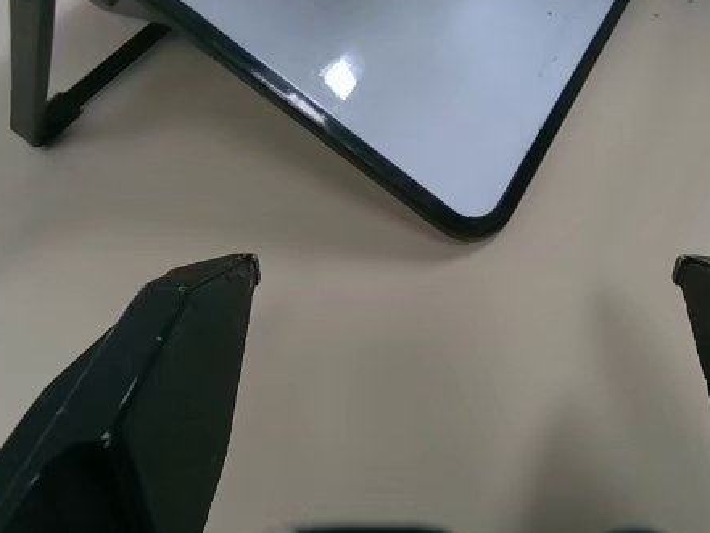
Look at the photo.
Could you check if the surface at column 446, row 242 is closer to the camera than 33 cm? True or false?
True.
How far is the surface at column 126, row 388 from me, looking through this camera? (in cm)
6.6 cm.
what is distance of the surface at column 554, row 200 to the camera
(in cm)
15.2 cm.
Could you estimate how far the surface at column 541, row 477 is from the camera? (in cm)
11.2 cm.
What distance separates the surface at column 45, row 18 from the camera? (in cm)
14.6 cm.
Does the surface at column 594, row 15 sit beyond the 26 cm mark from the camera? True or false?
False.
